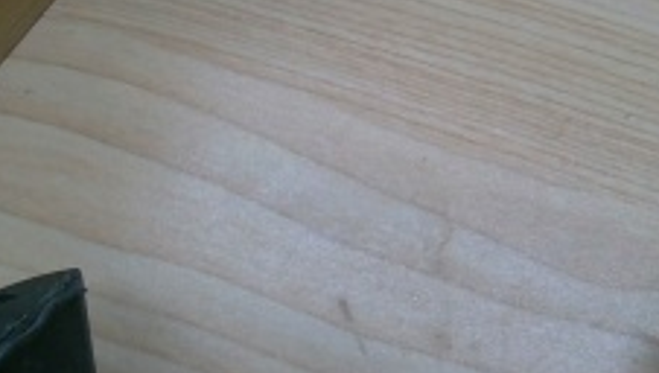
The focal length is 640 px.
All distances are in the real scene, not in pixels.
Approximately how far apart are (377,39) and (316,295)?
57 millimetres

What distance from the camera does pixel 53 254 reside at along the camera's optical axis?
0.107m

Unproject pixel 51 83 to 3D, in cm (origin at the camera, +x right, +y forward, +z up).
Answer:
(-5.4, 12.7, 2.0)

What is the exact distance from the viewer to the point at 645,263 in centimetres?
10.4

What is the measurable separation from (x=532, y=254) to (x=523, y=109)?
31 mm

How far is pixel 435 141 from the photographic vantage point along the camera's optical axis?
11.8 cm

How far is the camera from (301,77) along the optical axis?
0.127 meters

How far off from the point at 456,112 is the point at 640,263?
4.3 centimetres

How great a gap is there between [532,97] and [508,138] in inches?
0.45

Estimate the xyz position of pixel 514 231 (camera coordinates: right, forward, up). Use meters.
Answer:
(0.032, 0.108, -0.008)

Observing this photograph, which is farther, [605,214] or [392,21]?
[392,21]

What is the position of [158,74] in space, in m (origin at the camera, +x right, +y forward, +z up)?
(-0.033, 0.128, 0.022)

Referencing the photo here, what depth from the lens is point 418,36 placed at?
132mm

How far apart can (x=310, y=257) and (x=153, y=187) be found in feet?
0.103

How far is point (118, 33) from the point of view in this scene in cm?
13.4

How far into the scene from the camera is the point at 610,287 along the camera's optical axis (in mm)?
101

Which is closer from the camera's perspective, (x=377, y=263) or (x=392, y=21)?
(x=377, y=263)

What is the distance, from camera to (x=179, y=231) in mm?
109

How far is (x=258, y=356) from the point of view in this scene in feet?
0.318

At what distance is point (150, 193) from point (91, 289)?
20 millimetres

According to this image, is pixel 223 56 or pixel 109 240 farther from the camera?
pixel 223 56
